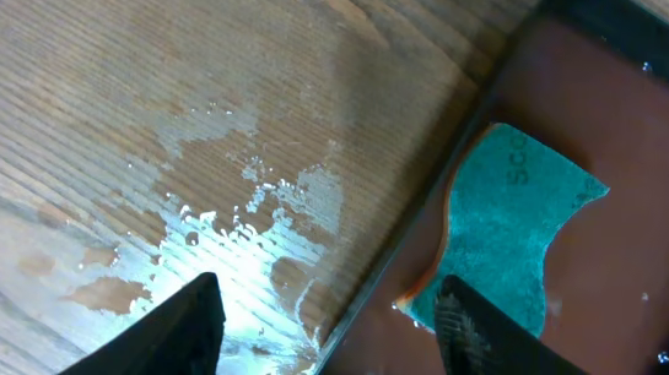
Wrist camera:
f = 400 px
Question: Is the closest approach of the TCP's axis to the green sponge within 4.3 cm?
Answer: No.

Question: how far forward must the claw go to be level with the green sponge
Round it.
Answer: 11 cm.

